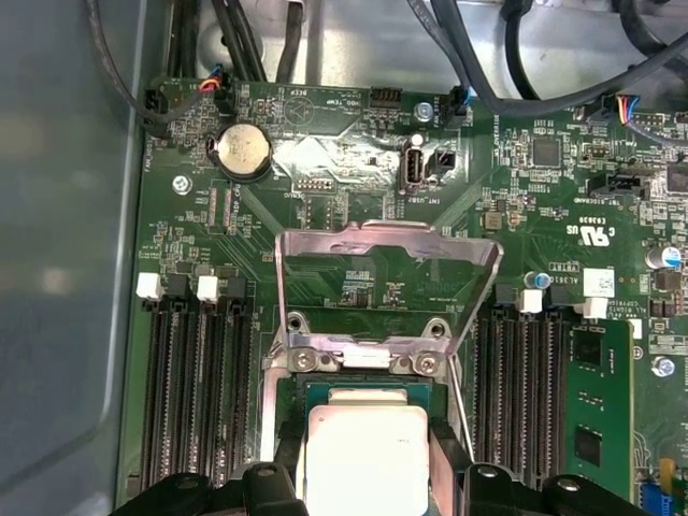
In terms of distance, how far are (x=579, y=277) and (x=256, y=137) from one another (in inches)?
5.53

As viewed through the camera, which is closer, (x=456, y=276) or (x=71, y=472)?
(x=71, y=472)

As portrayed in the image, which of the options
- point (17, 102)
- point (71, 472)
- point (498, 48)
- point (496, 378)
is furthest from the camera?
point (498, 48)

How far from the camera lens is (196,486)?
3.89 inches

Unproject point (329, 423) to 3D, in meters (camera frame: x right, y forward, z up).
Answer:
(-0.004, 0.148, -0.056)

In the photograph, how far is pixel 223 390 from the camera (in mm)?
160

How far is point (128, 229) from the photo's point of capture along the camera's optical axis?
16.0 cm

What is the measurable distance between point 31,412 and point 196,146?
105 millimetres

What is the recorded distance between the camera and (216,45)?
18.7 centimetres

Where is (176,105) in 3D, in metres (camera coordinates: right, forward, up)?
(-0.065, 0.168, 0.062)

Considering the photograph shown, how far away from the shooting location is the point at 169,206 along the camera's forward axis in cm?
16.5

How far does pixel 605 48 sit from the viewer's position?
0.638 feet

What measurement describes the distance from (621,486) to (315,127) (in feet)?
0.543

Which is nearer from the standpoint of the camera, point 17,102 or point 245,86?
point 17,102

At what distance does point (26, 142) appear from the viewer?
0.105 metres

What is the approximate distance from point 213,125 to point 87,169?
0.172ft

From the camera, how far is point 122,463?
0.510 ft

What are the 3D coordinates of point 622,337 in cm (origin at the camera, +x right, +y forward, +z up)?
(9.3, 13.9, -2.5)

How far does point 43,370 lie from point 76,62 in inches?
3.51

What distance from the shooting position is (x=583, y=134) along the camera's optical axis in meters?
0.177

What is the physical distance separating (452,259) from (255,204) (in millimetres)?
81

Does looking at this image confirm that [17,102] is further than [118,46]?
No

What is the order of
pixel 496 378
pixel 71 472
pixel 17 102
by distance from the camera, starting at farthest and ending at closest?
pixel 496 378
pixel 71 472
pixel 17 102
